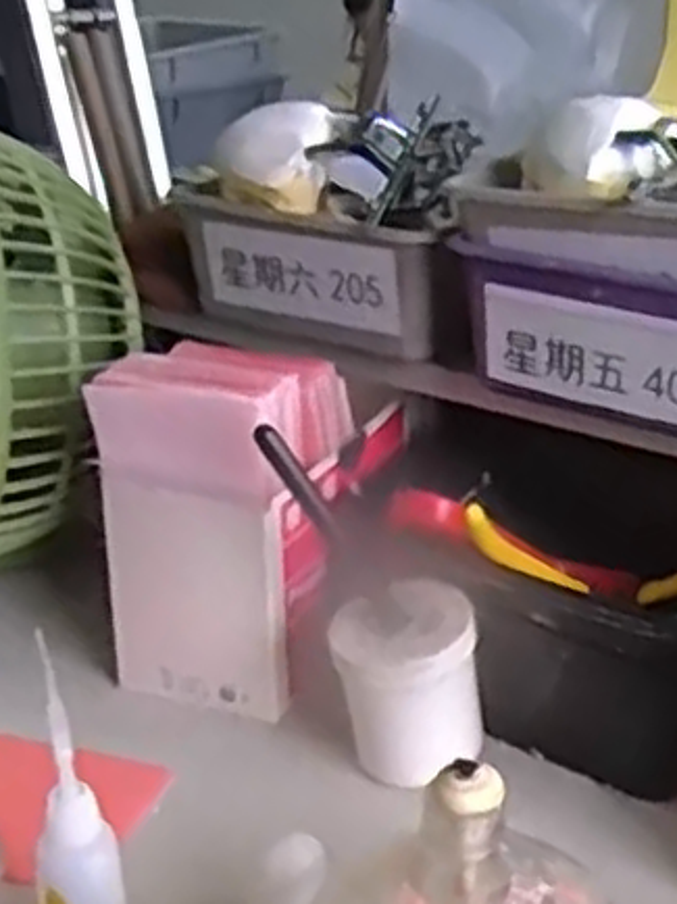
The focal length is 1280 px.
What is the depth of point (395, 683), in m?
0.472
